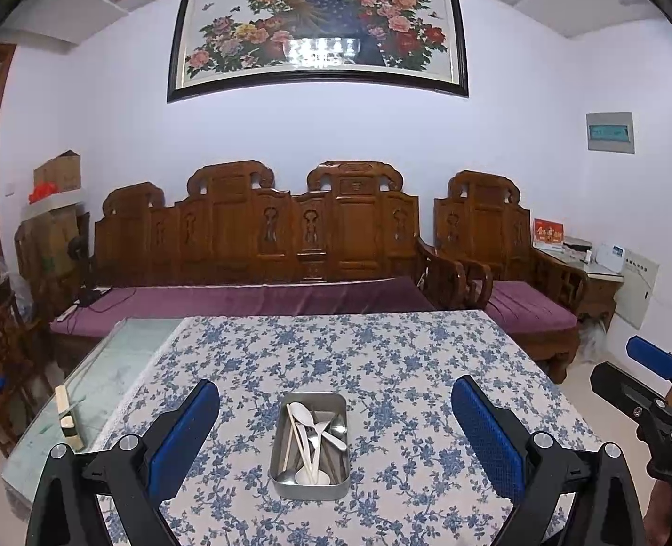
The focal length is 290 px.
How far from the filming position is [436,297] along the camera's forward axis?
49.88 inches

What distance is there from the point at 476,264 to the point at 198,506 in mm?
1202

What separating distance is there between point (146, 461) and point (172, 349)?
2.676ft

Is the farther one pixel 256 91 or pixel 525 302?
pixel 256 91

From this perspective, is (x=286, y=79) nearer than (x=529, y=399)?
No

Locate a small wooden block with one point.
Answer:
[67, 419]

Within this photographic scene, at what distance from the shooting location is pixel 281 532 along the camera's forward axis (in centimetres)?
28.6

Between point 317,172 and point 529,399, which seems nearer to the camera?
point 529,399

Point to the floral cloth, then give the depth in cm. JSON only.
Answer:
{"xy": [384, 356], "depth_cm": 73.0}

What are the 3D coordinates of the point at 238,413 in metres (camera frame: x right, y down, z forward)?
(-0.204, 0.287, 0.525)

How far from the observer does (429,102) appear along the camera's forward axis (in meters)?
1.44

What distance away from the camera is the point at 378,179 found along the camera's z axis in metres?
1.54

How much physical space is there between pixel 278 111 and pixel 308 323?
4.006ft

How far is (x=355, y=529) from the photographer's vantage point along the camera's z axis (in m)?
0.29

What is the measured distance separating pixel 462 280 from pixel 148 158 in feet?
6.15

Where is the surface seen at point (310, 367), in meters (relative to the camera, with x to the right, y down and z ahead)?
(-0.064, 0.234, 0.687)

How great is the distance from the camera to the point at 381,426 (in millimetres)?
503

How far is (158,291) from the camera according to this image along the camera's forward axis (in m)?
1.44

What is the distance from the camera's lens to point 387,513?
0.32m
